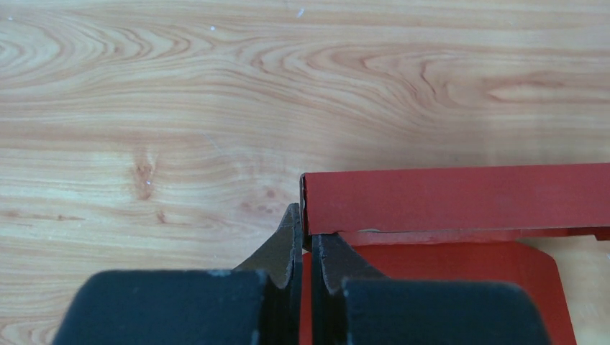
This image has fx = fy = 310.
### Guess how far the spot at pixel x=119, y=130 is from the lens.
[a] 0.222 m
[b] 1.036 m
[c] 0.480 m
[a]

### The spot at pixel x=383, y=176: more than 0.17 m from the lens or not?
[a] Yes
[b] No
[b]

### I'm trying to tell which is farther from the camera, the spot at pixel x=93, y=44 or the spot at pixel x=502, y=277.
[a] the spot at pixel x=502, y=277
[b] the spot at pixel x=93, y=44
[b]

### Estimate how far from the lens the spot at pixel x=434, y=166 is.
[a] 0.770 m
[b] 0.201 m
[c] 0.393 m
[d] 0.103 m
[b]

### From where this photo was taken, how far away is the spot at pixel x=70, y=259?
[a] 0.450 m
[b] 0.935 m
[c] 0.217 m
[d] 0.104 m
[c]

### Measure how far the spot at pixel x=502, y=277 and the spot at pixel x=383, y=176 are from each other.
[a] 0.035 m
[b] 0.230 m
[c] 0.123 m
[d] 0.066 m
[c]

